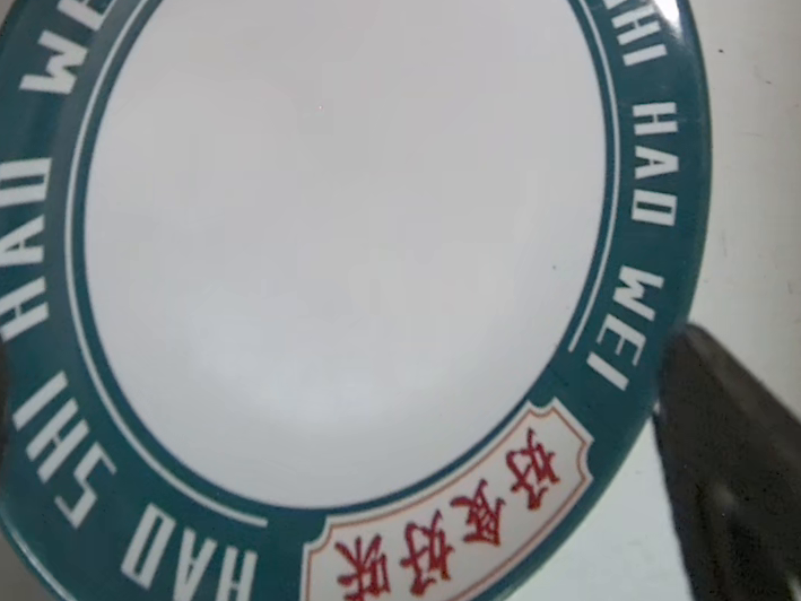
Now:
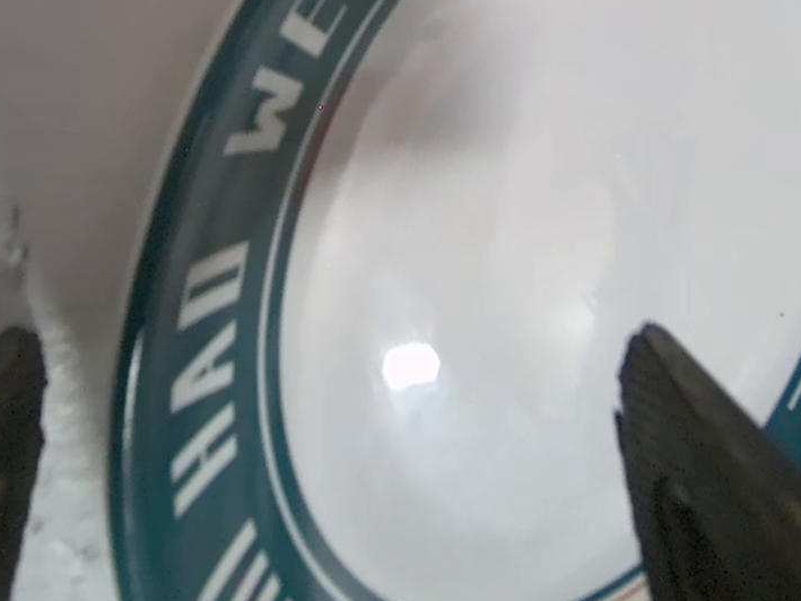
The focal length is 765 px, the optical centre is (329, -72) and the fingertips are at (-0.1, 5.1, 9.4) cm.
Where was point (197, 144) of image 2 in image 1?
out of view
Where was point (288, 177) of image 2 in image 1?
[83, 116]
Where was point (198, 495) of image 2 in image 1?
[15, 336]
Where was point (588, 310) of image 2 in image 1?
[367, 249]
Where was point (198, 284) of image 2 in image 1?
[6, 179]
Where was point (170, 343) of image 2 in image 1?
out of view
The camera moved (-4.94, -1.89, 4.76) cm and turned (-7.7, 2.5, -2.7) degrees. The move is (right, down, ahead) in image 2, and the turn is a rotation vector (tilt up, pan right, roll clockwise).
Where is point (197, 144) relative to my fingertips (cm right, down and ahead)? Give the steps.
Same point in image 1: out of view, so can't triangulate
Depth by eye ≈ 8.4 cm
Right of the camera ≈ -1.4 cm
Down from the camera ≈ 2.2 cm
From the fingertips = (right, down, depth) - fingertips = (-1.4, 2.2, 8.4) - (-0.1, 5.1, 9.4) = (-1.3, -2.9, -1.0) cm
Is that point where the fingertips would close? no
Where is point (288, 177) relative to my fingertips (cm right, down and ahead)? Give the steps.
Same point in image 1: (83, 116)
Lens distortion: small
Without the rotation = (83, 116) rotated by (7.7, -2.5, 2.7) degrees = (45, 0)
Shift in x = 45 - 288 = -243 px
Pixels from centre = 45 - 329 = -284 px
Depth = (focal length * move right - pixels from centre * move ahead) / shift = (765 * (-4.94) - (-284) * 4.76) / (-243) = (-3779.1 - (-1351.84)) / (-243) = -2427.26 / (-243) = 10.0 cm
Right of the camera ≈ -0.5 cm
Down from the camera ≈ 3.1 cm
From the fingertips = (right, down, depth) - fingertips = (-0.5, 3.1, 10.0) - (-0.1, 5.1, 9.4) = (-0.4, -2.0, 0.6) cm
Is that point where the fingertips would close? maybe
